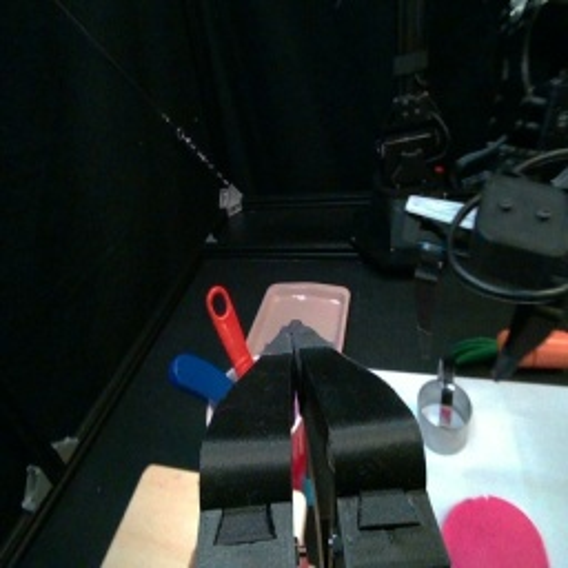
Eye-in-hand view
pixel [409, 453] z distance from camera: 7.2 cm
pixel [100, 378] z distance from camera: 53.6 cm
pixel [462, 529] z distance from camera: 33.8 cm
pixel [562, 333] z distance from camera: 42.7 cm
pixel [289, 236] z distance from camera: 77.5 cm
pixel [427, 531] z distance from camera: 6.7 cm
